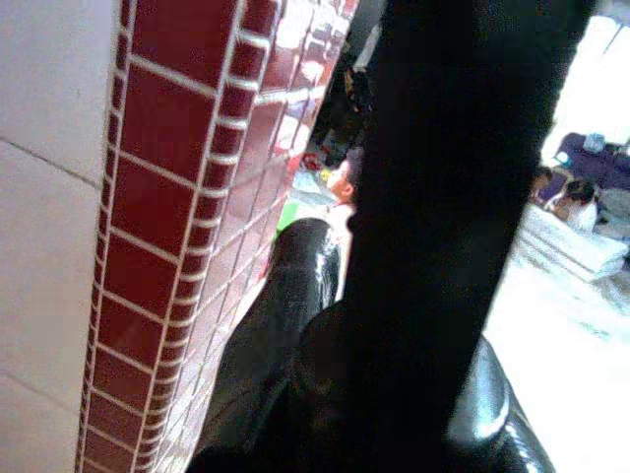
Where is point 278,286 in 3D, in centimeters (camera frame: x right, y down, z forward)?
(-0.8, 1.0, 7.9)

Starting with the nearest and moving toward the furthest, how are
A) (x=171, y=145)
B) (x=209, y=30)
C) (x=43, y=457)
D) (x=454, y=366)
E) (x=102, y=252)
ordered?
(x=454, y=366) < (x=209, y=30) < (x=171, y=145) < (x=102, y=252) < (x=43, y=457)

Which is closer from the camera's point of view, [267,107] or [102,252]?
[267,107]

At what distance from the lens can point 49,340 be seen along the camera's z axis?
0.335 meters

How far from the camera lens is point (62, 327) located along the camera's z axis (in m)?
0.322

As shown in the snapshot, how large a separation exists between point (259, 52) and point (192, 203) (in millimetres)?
92

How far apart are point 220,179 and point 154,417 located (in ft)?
0.731

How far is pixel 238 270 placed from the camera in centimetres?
31.8

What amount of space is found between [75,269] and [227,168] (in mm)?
154

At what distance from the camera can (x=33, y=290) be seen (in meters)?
0.314

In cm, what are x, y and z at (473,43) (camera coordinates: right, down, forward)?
(1.8, -2.2, 4.6)

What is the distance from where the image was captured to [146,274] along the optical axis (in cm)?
26.5

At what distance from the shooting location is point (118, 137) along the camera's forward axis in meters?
0.228

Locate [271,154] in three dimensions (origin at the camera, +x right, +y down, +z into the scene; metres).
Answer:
(-0.030, -0.054, 0.267)

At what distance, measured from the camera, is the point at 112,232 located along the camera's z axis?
259mm

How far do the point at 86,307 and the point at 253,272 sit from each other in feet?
0.446

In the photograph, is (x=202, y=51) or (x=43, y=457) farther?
(x=43, y=457)

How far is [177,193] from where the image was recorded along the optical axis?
0.759 ft

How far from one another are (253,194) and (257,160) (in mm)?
28

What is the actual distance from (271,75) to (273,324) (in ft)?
0.562

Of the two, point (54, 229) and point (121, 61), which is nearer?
point (121, 61)

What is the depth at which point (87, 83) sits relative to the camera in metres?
0.220

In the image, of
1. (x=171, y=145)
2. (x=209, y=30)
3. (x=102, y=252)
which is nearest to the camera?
(x=209, y=30)
